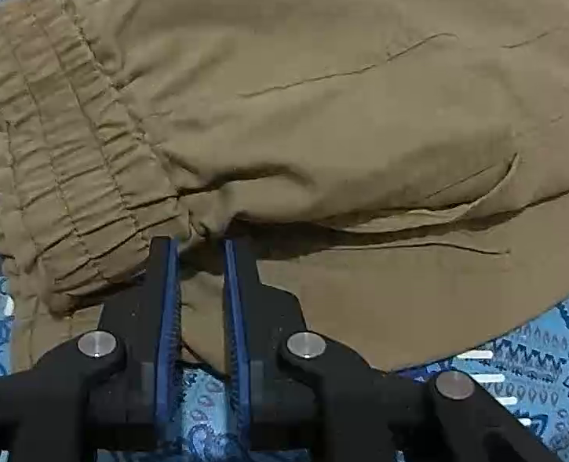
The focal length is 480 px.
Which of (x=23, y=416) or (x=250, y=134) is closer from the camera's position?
(x=23, y=416)

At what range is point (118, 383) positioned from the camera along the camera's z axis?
0.240 ft

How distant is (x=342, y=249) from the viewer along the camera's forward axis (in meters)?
0.16

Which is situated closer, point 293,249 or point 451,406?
point 451,406

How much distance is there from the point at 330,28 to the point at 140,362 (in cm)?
14.8

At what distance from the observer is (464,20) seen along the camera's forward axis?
185 millimetres

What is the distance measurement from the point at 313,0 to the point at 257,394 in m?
0.15

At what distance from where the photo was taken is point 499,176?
172mm

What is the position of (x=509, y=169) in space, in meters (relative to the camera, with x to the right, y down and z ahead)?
(0.089, -0.020, 0.173)

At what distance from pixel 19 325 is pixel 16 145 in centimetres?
6.3

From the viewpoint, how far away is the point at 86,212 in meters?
0.14

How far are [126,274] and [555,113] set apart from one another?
19.4 centimetres

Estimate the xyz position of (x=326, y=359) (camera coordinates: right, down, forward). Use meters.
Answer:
(0.007, 0.022, 0.080)

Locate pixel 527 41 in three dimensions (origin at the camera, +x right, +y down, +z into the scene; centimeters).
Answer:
(12.9, -8.8, 21.2)

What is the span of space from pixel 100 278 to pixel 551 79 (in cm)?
21.6

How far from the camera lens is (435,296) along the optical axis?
0.16 meters

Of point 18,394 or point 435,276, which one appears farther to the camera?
point 435,276

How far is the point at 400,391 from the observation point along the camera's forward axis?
0.254ft

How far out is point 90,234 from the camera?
0.13 m

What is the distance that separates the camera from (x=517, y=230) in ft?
0.60

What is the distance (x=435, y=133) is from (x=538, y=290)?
0.08 meters
